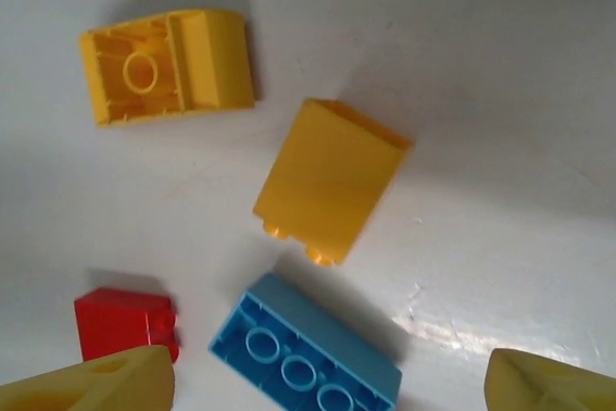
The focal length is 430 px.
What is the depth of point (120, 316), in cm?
17.7
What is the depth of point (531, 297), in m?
0.142
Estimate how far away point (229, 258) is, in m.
0.173
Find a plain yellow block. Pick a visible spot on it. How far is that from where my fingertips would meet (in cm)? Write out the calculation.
Where the fingertips would meet: at (331, 369), depth ≈ 9.4 cm
Plain yellow block: at (327, 178), depth ≈ 12.0 cm
Ahead = object depth − fingertip depth = 12.0 − 9.4 = 2.6 cm
Right of the fingertips ≈ -0.1 cm
Down from the fingertips ≈ -4.4 cm
Distance = √(ahead² + right² + down²) = √(2.6² + (-0.1)² + (-4.4)²) = 5.1 cm
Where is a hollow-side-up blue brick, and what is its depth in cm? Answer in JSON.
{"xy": [306, 363], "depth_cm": 14.7}
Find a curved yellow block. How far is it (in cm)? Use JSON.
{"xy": [165, 64], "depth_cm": 14.2}
